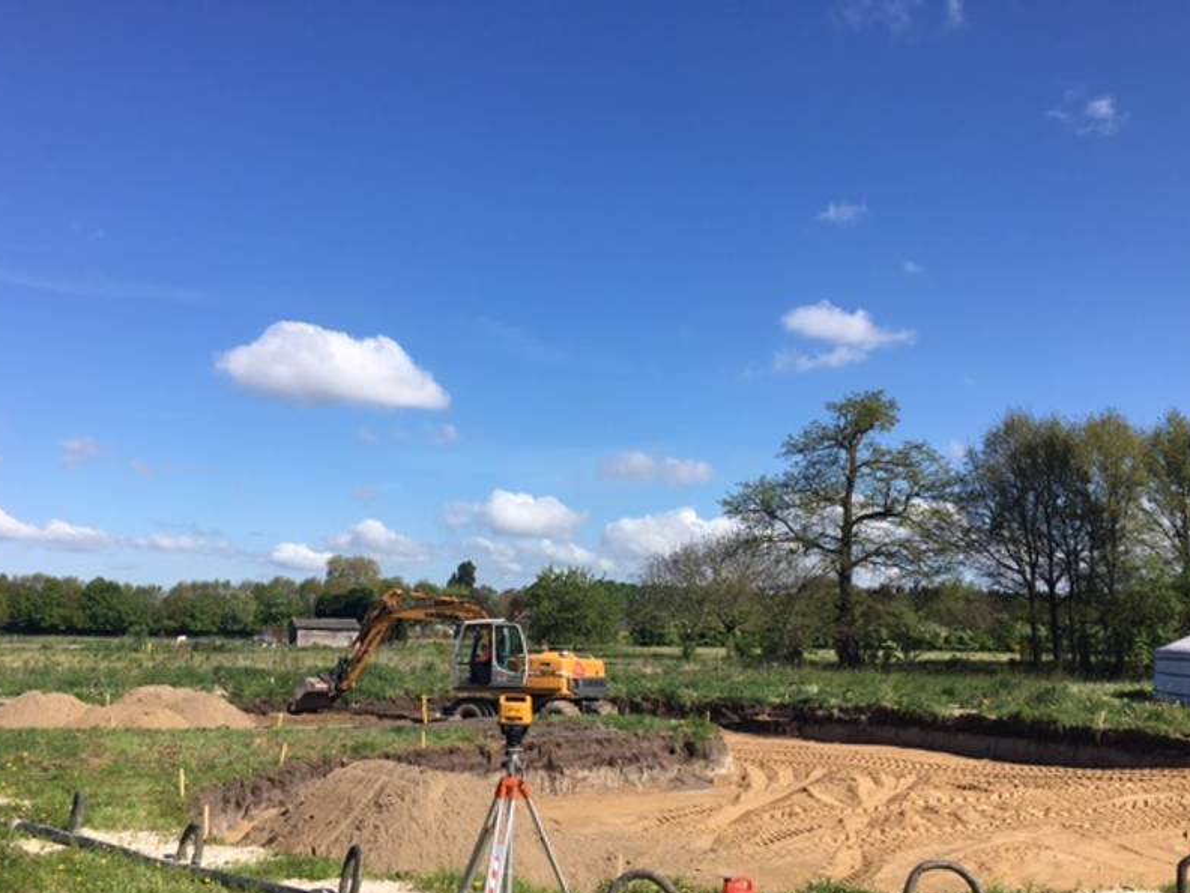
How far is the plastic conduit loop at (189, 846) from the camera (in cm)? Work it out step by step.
Edge pixels: (200, 822), (189, 864)
Actual span ≈ 38.5 cm
Span in the image = √((200 - 189)² + (864 - 822)²) = 43 px
Focal length ≈ 990 px
Distance = focal length · actual span / span in the image = 990 · 38.5 / 43 = 886.4 cm
